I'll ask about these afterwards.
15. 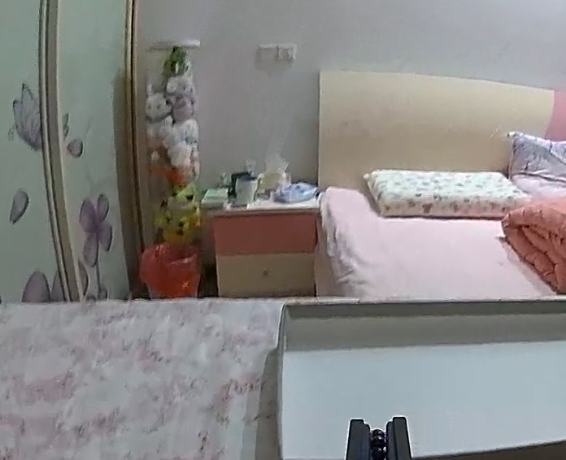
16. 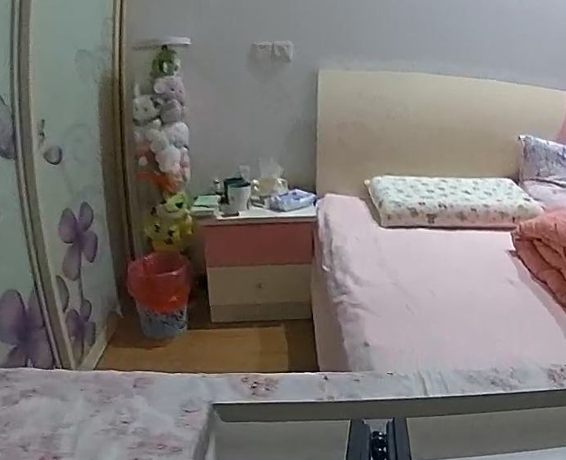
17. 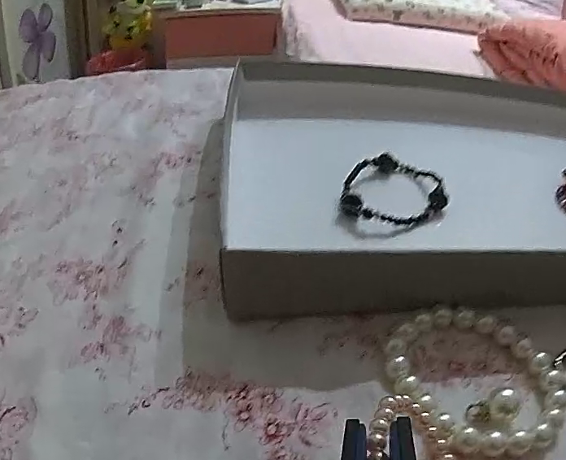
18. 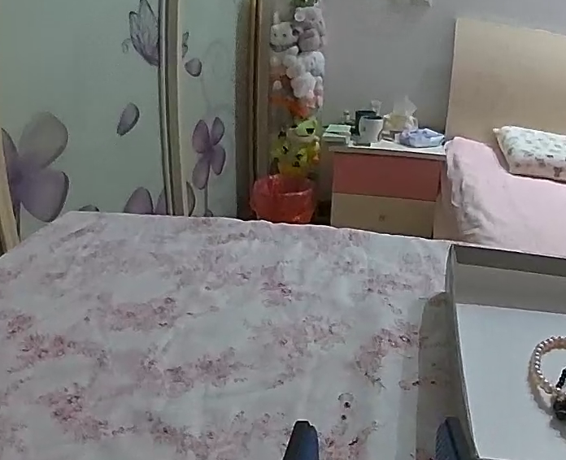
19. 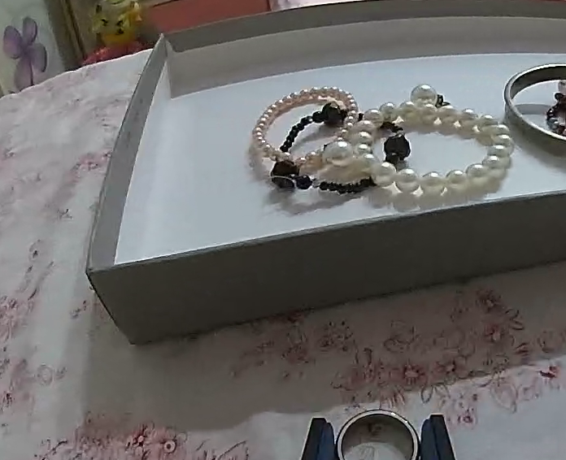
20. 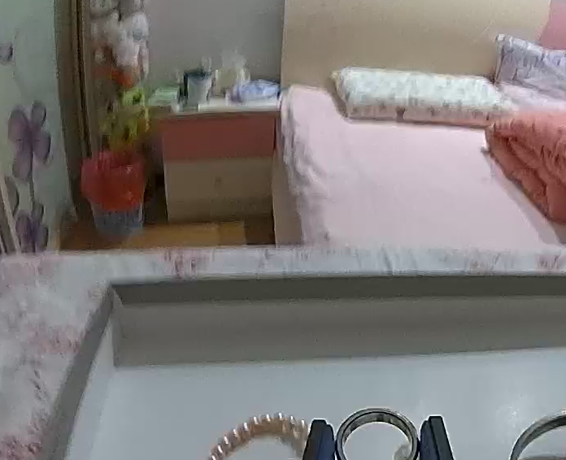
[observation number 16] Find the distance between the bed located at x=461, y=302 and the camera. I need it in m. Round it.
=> 1.2 m
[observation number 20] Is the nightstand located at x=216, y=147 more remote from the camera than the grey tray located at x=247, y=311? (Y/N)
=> Y
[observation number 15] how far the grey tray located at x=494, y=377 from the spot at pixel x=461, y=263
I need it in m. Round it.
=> 1.2 m
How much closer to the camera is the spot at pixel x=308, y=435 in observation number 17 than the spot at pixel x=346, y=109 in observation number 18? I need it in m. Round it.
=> 2.1 m
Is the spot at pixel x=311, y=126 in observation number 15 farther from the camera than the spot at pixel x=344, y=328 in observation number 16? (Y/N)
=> Y
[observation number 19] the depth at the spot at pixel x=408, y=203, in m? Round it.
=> 0.2 m
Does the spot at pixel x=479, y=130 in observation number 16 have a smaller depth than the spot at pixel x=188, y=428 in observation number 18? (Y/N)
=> N
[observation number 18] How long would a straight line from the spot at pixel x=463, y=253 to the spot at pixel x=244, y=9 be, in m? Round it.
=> 2.0 m
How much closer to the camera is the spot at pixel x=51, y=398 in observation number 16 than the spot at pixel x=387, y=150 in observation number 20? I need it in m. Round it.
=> 1.1 m
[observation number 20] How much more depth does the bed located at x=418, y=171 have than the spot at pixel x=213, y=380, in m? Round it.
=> 1.1 m
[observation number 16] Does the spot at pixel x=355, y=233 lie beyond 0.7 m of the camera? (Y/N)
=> Y
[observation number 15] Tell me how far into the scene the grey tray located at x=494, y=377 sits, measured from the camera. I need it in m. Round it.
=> 0.4 m
